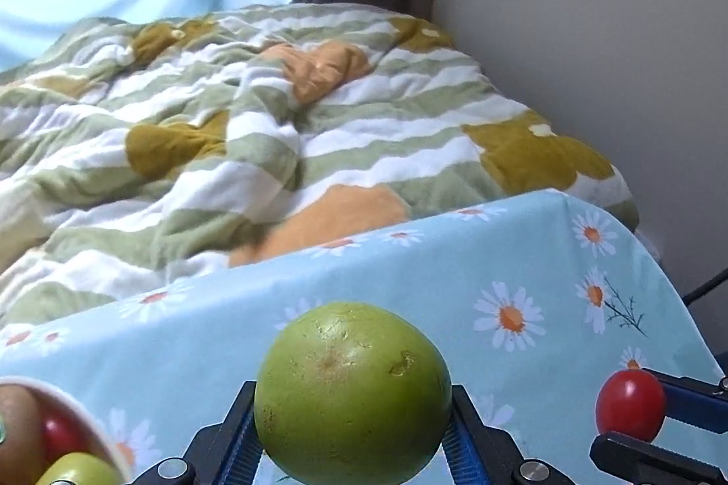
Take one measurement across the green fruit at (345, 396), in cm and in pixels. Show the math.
Real span: about 4.9 cm
Edge pixels: (262, 366), (443, 433)
Apparent span = sqrt((443 - 262)^2 + (433 - 366)^2) = 193 px
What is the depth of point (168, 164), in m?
0.544
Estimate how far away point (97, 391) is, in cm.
22.1
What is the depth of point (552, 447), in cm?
24.1
